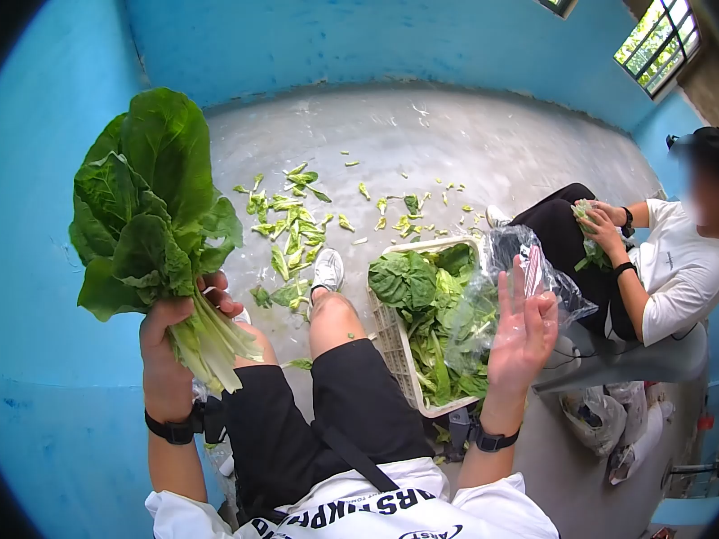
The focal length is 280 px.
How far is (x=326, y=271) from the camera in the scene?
3.283ft

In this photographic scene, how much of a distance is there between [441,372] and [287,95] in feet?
5.33

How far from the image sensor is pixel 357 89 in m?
1.48

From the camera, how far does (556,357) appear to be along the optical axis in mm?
941

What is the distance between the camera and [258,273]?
3.421 ft

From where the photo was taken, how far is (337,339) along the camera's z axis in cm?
48.4

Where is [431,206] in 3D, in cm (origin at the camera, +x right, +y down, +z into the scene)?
(34.3, -30.0, 126.9)

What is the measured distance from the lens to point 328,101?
140.8 centimetres

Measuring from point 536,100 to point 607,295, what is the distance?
94.78 inches

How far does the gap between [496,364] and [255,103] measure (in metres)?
1.71

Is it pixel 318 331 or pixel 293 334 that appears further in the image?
pixel 293 334

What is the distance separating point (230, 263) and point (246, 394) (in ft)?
2.34

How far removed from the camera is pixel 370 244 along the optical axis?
3.809ft

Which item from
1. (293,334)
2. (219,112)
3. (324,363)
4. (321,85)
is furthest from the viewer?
(321,85)

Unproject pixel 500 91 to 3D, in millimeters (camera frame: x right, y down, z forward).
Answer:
(1198, -1558, 1797)

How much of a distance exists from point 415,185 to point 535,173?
947mm

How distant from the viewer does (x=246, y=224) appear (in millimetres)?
1096

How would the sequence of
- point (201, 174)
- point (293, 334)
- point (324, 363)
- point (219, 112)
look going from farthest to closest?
point (219, 112) > point (293, 334) > point (324, 363) > point (201, 174)

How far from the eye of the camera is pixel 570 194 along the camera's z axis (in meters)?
0.82

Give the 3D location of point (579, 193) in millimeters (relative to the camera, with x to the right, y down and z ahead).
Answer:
(857, -301, 799)

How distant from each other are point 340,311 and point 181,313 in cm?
34.8

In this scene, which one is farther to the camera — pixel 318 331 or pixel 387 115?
pixel 387 115

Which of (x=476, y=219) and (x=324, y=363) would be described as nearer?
(x=324, y=363)
